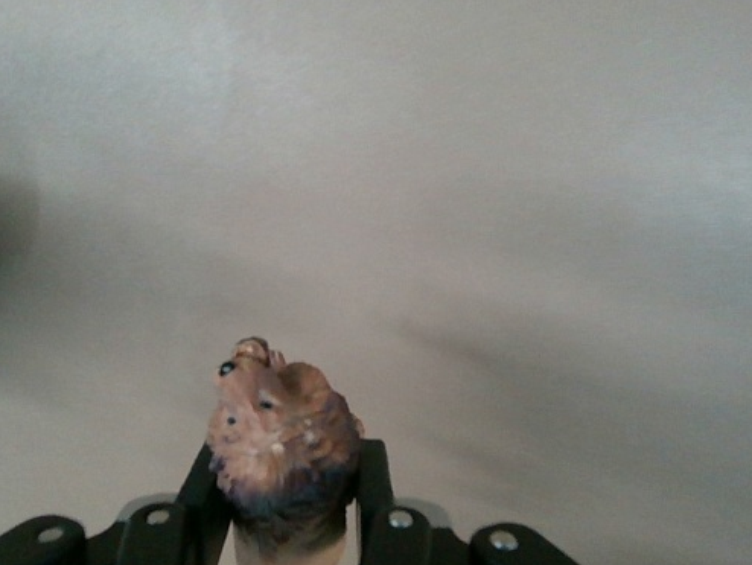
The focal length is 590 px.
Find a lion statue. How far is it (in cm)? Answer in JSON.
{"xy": [282, 427], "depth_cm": 11.8}
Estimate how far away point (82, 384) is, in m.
0.328
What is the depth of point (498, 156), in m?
0.265
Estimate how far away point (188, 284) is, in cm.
30.4
